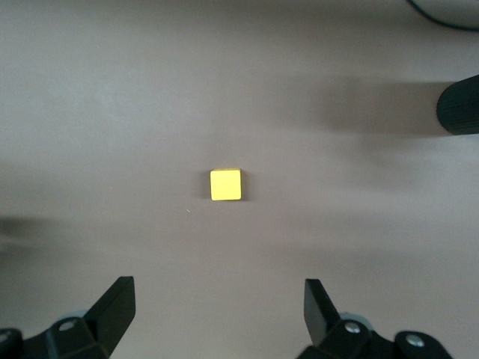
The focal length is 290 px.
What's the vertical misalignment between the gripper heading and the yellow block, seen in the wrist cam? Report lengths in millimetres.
Up by 24 mm.
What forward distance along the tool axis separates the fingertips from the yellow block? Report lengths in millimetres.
Approx. 325 mm.
